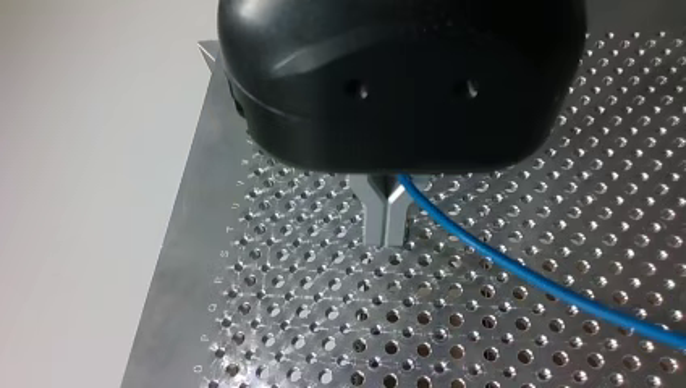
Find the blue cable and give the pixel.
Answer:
[518,270]

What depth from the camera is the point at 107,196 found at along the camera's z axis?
0.419 meters

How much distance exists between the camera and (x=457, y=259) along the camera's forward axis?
33.4cm

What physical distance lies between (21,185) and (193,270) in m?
0.212

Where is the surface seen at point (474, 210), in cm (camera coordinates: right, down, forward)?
(8.9, 0.1, 34.7)

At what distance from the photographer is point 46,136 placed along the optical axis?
465mm

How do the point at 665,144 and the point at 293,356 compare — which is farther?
the point at 665,144

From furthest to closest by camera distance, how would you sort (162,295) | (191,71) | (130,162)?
(191,71)
(130,162)
(162,295)

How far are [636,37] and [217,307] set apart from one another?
1.294 ft

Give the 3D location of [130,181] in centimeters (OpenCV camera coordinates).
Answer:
(-18.7, -2.3, 42.2)

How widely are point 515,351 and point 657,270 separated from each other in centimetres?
10.7

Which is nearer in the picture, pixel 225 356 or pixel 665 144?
pixel 225 356

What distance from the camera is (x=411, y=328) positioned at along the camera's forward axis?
314 millimetres

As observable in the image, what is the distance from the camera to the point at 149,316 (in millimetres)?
339

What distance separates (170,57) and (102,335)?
11.05 inches

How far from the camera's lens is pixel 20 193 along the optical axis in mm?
435

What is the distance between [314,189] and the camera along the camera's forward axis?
1.217 ft

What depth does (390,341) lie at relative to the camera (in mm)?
311
